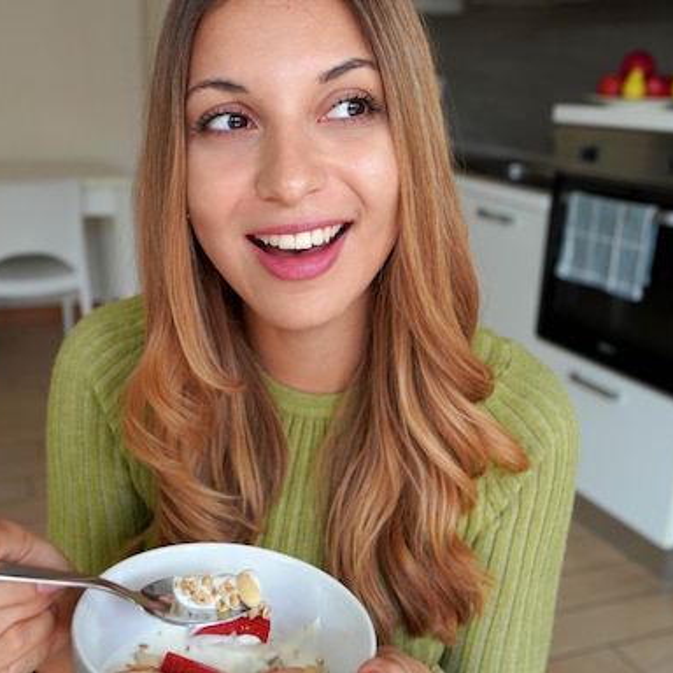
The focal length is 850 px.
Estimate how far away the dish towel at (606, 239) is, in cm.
223.2
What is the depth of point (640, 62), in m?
2.49
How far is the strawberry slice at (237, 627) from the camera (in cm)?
61.9
